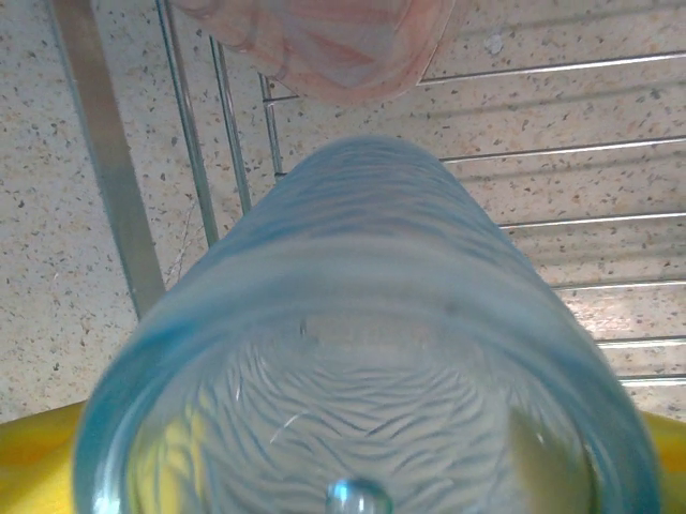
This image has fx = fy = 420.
Q1. Ignoring left-right and up-down, how far ahead of the fingers along the gripper's pointing direction is the dish rack at [72, 15] (mm)?
A1. 142 millimeters

Q2. gripper to the dish rack at [72, 15]: go left or go right?
A2. left

Q3. Up or down, and how much, to bring the fingers in line with the dish rack at [72, 15] in the wrist camera picture (mm)?
A3. up 85 millimeters

